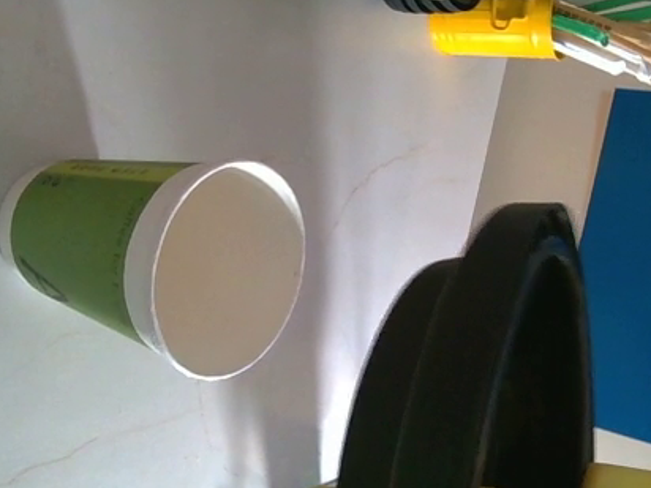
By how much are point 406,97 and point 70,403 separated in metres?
0.382

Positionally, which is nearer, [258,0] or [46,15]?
[46,15]

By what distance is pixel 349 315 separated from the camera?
0.554m

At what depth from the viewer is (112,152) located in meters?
0.326

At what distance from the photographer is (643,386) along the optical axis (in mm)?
693

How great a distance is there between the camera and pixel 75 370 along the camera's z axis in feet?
1.075

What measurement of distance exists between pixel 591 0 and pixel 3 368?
0.544m

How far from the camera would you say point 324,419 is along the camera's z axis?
21.63 inches

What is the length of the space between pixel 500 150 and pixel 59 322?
641 mm

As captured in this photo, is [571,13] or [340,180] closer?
[340,180]

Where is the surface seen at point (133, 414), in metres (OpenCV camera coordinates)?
(-0.110, 0.099, 0.365)

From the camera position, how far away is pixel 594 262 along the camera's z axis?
0.740 m

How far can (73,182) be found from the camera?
26.2cm

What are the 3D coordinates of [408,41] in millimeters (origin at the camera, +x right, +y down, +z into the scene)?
(74, -177, 553)

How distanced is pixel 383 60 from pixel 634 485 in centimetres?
44.6

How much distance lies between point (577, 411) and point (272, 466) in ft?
1.300

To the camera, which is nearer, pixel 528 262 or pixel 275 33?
pixel 528 262

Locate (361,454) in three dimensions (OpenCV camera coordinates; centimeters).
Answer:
(0.5, 2.7, 7.8)

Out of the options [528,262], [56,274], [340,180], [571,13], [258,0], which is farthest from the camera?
[571,13]

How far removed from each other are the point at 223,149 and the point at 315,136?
94mm

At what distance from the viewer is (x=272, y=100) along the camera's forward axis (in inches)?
16.50

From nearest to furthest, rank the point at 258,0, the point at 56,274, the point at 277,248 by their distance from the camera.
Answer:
the point at 56,274
the point at 277,248
the point at 258,0

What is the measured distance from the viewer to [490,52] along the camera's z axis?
1.899 feet
